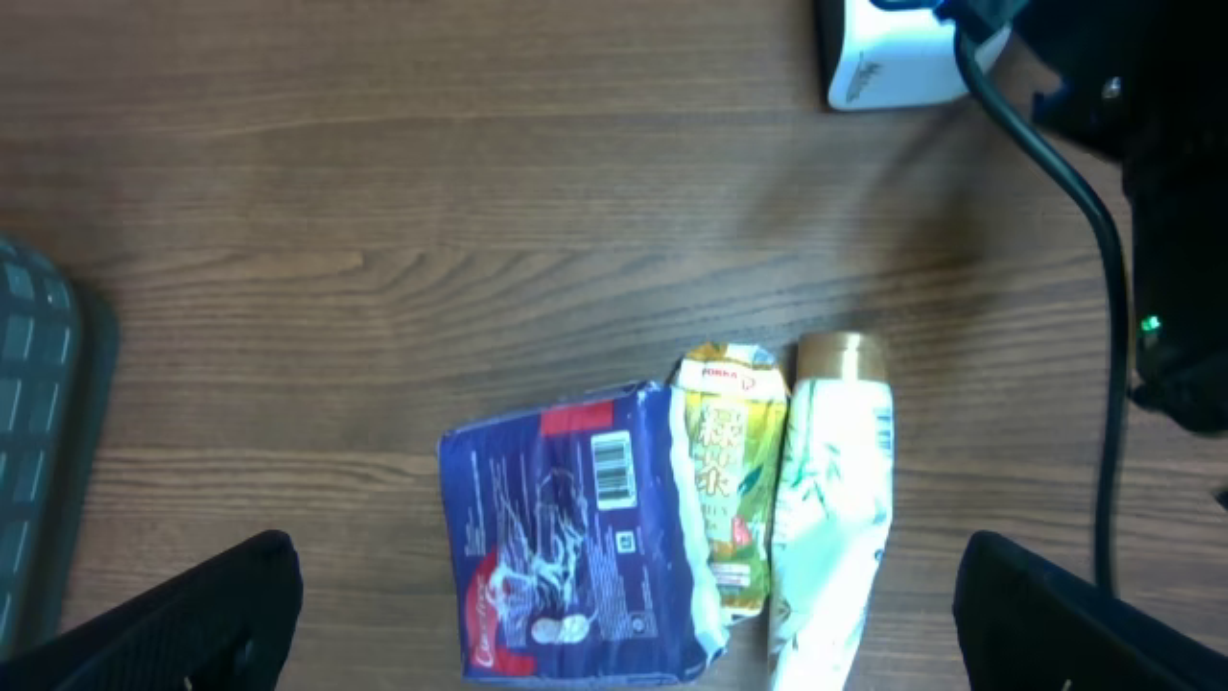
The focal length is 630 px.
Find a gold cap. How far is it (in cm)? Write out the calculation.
Pixel: (837, 356)
Opposite edges: (799, 354), (883, 358)
Apparent span = √((883 - 799)² + (358 - 354)²) = 84 px
True span ≈ 4.3 cm
Distance = focal length · true span / apparent span = 630 · 4.3 / 84 = 32.2 cm
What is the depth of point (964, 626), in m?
0.085
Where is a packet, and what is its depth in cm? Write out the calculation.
Pixel: (732, 384)
Opposite edges: (722, 344), (770, 582)
Apparent span = √((770 - 722)² + (582 - 344)²) = 243 px
True span ≈ 12.4 cm
Distance = focal length · true span / apparent span = 630 · 12.4 / 243 = 32.1 cm
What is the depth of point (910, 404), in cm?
35.7
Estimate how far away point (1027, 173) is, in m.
0.374
